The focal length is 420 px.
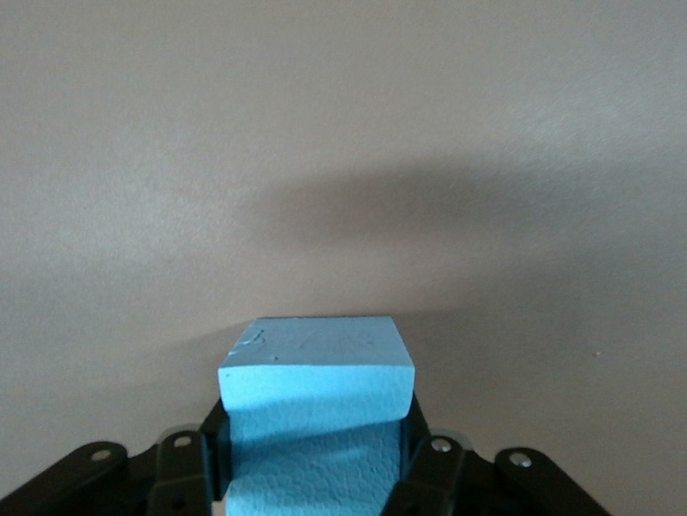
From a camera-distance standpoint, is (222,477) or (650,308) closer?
(222,477)

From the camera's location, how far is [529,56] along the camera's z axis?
17.8 cm

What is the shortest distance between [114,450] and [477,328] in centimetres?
14.7

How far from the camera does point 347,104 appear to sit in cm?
17.8

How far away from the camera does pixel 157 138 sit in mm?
176

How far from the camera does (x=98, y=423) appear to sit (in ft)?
0.618

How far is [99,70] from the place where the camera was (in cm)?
17.2

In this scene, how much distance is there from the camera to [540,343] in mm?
193

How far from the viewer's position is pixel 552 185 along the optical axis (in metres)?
0.185

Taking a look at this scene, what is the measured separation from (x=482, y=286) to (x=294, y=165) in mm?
98

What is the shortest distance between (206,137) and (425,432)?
140mm

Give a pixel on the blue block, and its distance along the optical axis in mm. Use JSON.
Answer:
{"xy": [317, 372], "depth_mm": 132}

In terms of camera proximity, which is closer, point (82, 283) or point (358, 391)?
point (358, 391)

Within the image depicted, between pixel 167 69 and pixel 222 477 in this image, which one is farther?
pixel 167 69

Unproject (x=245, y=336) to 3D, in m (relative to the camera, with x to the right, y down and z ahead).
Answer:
(-0.038, 0.030, 0.162)

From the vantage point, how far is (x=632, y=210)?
0.188 metres

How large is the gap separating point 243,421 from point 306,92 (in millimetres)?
129

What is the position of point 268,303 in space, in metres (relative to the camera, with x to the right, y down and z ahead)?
(-0.033, 0.020, 0.185)
